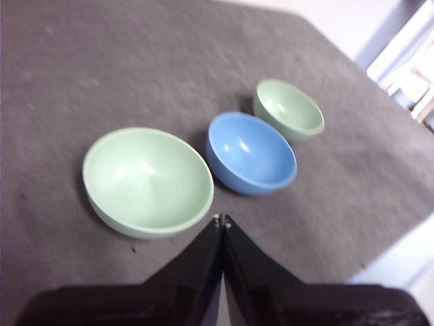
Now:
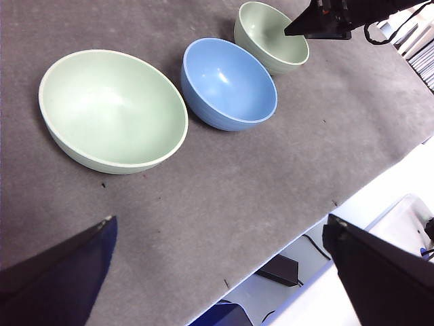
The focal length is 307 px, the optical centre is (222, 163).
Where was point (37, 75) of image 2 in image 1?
[80, 151]
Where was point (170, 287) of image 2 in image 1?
out of view
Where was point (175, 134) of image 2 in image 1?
[202, 199]
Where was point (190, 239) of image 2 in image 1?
hidden
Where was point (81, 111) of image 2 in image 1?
[116, 182]
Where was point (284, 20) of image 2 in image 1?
[297, 93]
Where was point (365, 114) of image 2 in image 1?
[386, 175]
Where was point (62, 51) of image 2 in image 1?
[103, 130]
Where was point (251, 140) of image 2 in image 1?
[273, 204]
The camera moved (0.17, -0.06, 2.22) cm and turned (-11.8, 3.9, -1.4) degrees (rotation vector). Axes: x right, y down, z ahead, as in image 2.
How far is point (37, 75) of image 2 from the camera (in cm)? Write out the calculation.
In image 1: (80, 151)
Lens distortion: small
With the camera's turn undone = (80, 151) rotated by (11.8, -3.9, 1.4) degrees = (50, 81)
Shift in x = 50 - 37 = 13 px
Pixels from centre = 50 - 222 = -172 px
Depth = (focal length · move right - pixels from centre · move ahead) / shift = (307 · 0.17 - (-172) · 2.22) / 13 = (52.19 - (-381.84)) / 13 = 434.03 / 13 = 33.4 cm
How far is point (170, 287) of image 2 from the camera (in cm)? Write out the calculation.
In image 1: out of view, so can't triangulate
Depth by eye ≈ 29.4 cm
